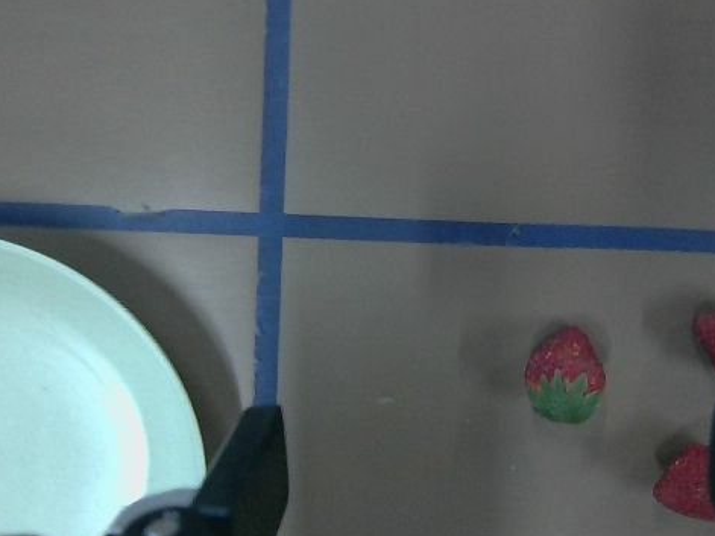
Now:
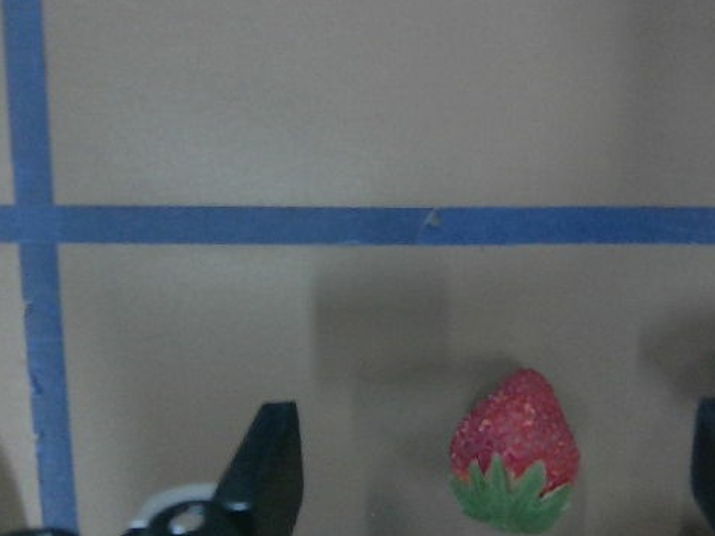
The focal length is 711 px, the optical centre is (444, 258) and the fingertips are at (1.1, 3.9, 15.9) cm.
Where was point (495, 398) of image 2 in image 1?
[554, 341]
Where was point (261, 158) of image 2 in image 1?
[411, 188]
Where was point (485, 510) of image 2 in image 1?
[550, 405]
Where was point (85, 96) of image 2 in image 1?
[308, 146]
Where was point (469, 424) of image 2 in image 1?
[538, 355]
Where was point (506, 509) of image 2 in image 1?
[563, 403]
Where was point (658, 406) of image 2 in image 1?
[654, 353]
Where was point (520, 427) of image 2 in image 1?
[571, 356]
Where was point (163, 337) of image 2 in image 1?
[342, 299]
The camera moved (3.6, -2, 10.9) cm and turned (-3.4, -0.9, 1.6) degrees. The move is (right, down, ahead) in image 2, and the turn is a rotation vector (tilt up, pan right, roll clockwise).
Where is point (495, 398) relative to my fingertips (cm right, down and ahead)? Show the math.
Match in image 1: (554, 341)
Lens distortion: small
With the camera's turn undone = (554, 341) rotated by (3.4, 0.9, -1.6) degrees = (567, 295)
Parallax in y = 295 − 398 = -103 px
Pixels from centre = 295 − 258 = 37 px
Depth = (focal length × move down − pixels from centre × move ahead) ÷ parallax = (711 × (-2) − 37 × 10.9) ÷ (-103) = (-1422 − 403.3) ÷ (-103) = -1825.3 ÷ (-103) = 17.7 cm
Right of the camera = (x − centre x) × depth ÷ focal length = (495 − 444) × 17.7 ÷ 711 = 1.3 cm
Down from the camera = (y − centre y) × depth ÷ focal length = (398 − 258) × 17.7 ÷ 711 = 3.5 cm
From the fingertips = (right, down, depth) − fingertips = (1.3, 3.5, 17.7) − (1.1, 3.9, 15.9) = (0.2, -0.4, 1.8) cm
If I closed now, would that point be between the fingertips? no
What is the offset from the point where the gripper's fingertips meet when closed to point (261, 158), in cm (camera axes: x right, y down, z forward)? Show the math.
Match in image 1: (411, 188)
Lens distortion: small
With the camera's turn undone = (411, 188) rotated by (3.4, 0.9, -1.6) degrees = (419, 146)
Parallax in x = 419 − 261 = 158 px
Pixels from centre = 419 − 444 = -25 px
Depth = (focal length × move right − pixels from centre × move ahead) ÷ parallax = (711 × 3.6 − (-25) × 10.9) ÷ 158 = (2559.6 − (-272.5)) ÷ 158 = 2832.1 ÷ 158 = 17.9 cm
Right of the camera = (x − centre x) × depth ÷ focal length = (261 − 444) × 17.9 ÷ 711 = -4.6 cm
Down from the camera = (y − centre y) × depth ÷ focal length = (158 − 258) × 17.9 ÷ 711 = -2.5 cm
From the fingertips = (right, down, depth) − fingertips = (-4.6, -2.5, 17.9) − (1.1, 3.9, 15.9) = (-5.7, -6.4, 2.0) cm
If I closed now, would that point be between the fingertips? no
